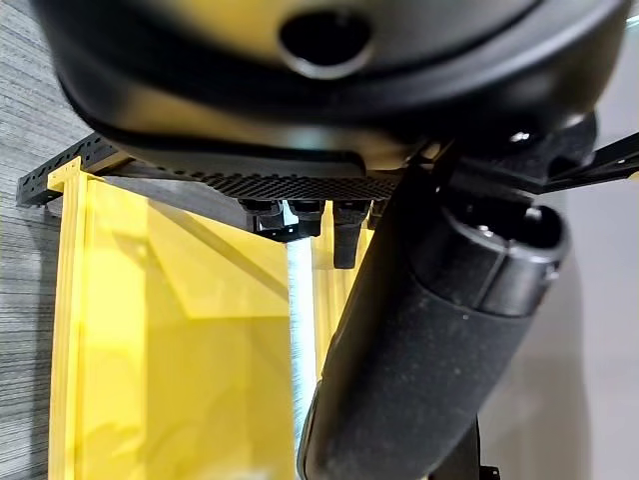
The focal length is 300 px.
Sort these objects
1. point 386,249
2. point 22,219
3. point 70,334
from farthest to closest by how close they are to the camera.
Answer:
point 22,219, point 70,334, point 386,249

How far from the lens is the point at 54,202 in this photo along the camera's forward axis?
0.491 m

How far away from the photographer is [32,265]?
0.479 metres

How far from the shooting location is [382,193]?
91 mm

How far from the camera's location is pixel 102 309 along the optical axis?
408 millimetres

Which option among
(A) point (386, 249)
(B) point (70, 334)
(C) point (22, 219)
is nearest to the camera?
(A) point (386, 249)

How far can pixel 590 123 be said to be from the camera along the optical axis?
59 mm

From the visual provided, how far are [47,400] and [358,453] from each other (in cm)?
63.6

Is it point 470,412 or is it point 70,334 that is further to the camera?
point 70,334

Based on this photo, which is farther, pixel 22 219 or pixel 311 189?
pixel 22 219

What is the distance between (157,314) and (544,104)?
54.2cm

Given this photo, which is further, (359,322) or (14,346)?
(14,346)

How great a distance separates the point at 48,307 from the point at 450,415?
65.3 cm

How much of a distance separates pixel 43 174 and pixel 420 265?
62.3 cm

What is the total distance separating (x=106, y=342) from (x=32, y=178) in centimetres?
30.1

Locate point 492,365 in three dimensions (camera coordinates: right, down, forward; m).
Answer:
(0.035, 0.025, 0.068)

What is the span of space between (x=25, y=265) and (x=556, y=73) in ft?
2.225

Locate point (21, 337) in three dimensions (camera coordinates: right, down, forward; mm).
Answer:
(-484, 128, 457)

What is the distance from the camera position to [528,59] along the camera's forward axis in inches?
1.84

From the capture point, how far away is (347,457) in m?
0.083

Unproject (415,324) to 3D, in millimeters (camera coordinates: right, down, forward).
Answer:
(18, 16, 69)

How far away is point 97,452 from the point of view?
37.7 cm

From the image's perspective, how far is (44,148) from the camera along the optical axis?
0.515 m
